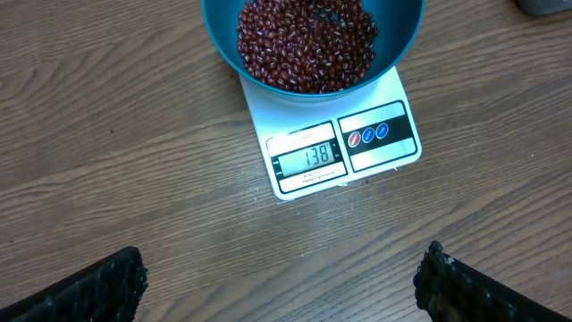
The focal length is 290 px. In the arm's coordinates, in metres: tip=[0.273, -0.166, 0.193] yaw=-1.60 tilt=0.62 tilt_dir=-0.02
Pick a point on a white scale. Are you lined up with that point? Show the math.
White scale: pixel (332, 141)
Where the gripper would land if lowered vertically: (285, 227)
Gap right in the picture ~ 0.046 m
Gap up in the picture ~ 0.083 m
Picture right, in the arm's axes = (cos(yaw), sin(yaw)) = (cos(-1.60), sin(-1.60)) = (-0.029, -1.000)
Picture up, in the arm's axes = (-sin(yaw), cos(yaw)) = (1.000, -0.029)
Move = gap right * picture right + gap up * picture up = 0.046 * (-0.029, -1.000) + 0.083 * (1.000, -0.029) = (0.082, -0.048) m
Target = tip + move = (0.273, -0.166) + (0.082, -0.048) = (0.355, -0.214) m
Length of the move = sqrt(0.082**2 + (-0.048)**2) = 0.095 m
Lined up (within 0.02 m)? 0.095 >= 0.02, so no
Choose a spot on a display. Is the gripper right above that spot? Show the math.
Display: pixel (313, 156)
Where the gripper would land if lowered vertically: (285, 227)
Gap right in the picture ~ 0.026 m
Gap up in the picture ~ 0.068 m
Picture right, in the arm's axes = (cos(yaw), sin(yaw)) = (cos(-1.60), sin(-1.60)) = (-0.029, -1.000)
Picture up, in the arm's axes = (-sin(yaw), cos(yaw)) = (1.000, -0.029)
Move = gap right * picture right + gap up * picture up = 0.026 * (-0.029, -1.000) + 0.068 * (1.000, -0.029) = (0.067, -0.028) m
Target = tip + move = (0.273, -0.166) + (0.067, -0.028) = (0.340, -0.194) m
Length of the move = sqrt(0.067**2 + (-0.028)**2) = 0.073 m
Lined up (within 0.02 m)? 0.073 >= 0.02, so no
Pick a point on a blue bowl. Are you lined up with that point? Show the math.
Blue bowl: pixel (398, 13)
Where the gripper would land if lowered vertically: (285, 227)
Gap right in the picture ~ 0.090 m
Gap up in the picture ~ 0.175 m
Picture right, in the arm's axes = (cos(yaw), sin(yaw)) = (cos(-1.60), sin(-1.60)) = (-0.029, -1.000)
Picture up, in the arm's axes = (-sin(yaw), cos(yaw)) = (1.000, -0.029)
Move = gap right * picture right + gap up * picture up = 0.090 * (-0.029, -1.000) + 0.175 * (1.000, -0.029) = (0.172, -0.095) m
Target = tip + move = (0.273, -0.166) + (0.172, -0.095) = (0.445, -0.261) m
Length of the move = sqrt(0.172**2 + (-0.095)**2) = 0.196 m
Lined up (within 0.02 m)? 0.196 >= 0.02, so no
